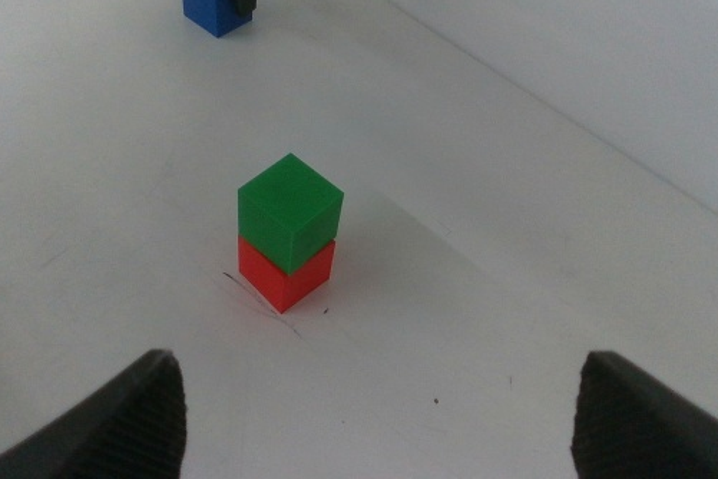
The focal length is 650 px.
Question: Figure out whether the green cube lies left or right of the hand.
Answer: left

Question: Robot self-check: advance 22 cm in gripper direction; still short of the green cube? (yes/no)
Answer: yes

